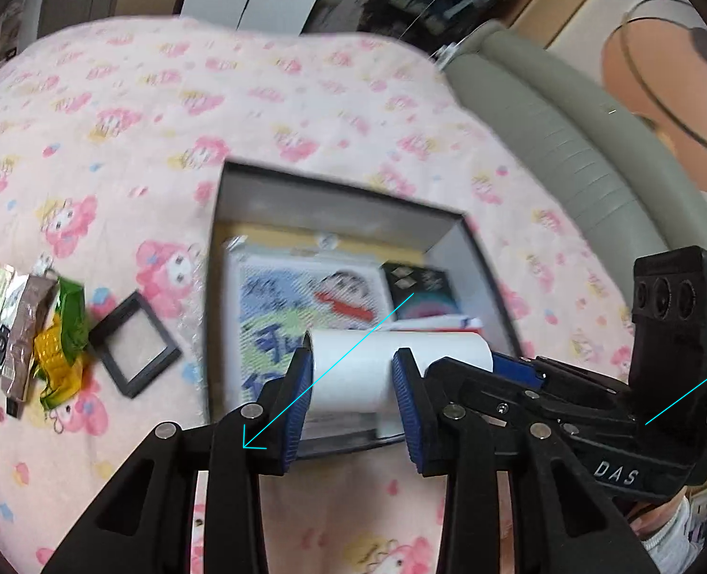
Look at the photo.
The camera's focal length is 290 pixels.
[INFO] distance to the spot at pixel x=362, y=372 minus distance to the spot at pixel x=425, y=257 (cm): -29.0
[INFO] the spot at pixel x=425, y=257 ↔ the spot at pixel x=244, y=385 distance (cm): 30.3
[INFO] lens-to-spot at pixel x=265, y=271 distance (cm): 26.1
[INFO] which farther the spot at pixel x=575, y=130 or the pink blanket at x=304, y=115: spot at pixel x=575, y=130
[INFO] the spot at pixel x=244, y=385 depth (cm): 20.8
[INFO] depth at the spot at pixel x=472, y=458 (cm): 6.0
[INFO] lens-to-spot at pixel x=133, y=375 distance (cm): 18.8
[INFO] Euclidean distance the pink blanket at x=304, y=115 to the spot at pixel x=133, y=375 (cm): 52.9
